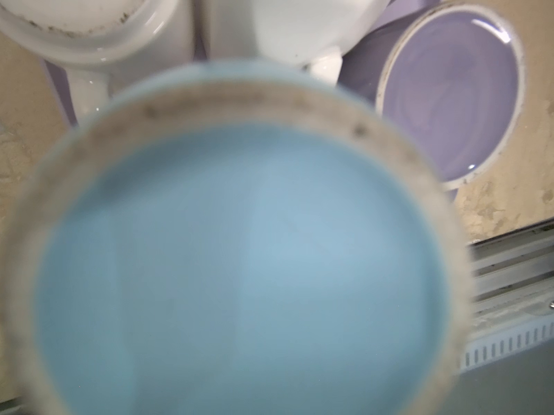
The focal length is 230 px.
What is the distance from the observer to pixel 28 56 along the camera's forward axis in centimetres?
12.5

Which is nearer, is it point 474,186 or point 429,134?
point 429,134

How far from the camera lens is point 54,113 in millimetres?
136

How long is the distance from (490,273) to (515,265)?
0.093 feet

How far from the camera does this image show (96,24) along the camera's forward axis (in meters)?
0.073

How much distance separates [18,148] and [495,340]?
0.477 meters

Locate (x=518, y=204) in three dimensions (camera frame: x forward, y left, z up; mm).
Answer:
(266, -230, 3)

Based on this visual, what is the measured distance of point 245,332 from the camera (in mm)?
65

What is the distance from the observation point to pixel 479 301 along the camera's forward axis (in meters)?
0.285

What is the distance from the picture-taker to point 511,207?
0.264 metres

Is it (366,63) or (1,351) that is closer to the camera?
(366,63)

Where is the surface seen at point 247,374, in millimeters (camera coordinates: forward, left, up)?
(73, 10, -48)

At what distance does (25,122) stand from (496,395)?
52.6 cm

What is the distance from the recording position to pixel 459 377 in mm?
299

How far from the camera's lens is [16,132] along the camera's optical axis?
0.431 feet

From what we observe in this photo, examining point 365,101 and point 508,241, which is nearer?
point 365,101

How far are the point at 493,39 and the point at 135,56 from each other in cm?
15.0

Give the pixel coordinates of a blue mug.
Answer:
[238,269]
